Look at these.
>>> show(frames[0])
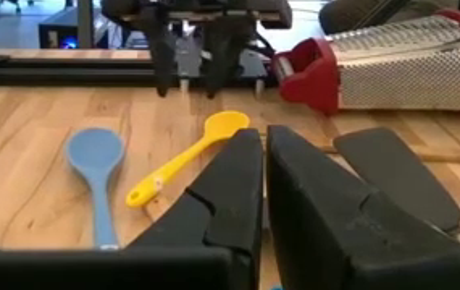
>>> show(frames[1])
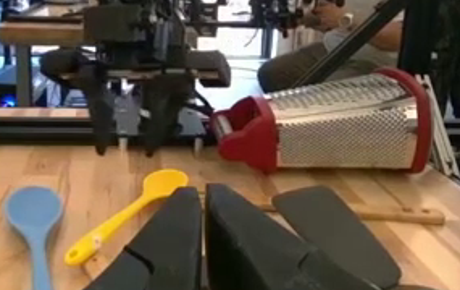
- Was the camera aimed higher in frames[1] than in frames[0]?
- yes
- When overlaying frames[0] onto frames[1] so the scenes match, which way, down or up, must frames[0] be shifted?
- down
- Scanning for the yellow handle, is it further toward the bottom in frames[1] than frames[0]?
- yes
